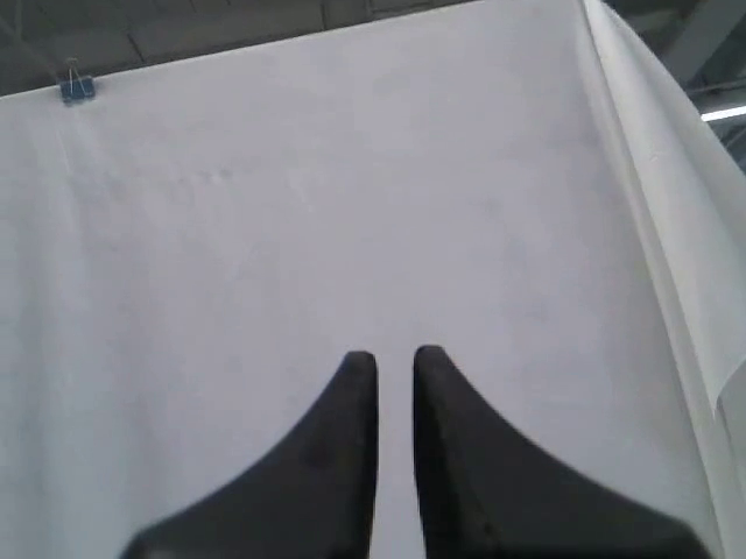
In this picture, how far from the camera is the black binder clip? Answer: 86.7 centimeters.
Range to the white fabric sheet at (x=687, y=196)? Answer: 66.9 centimeters or so.
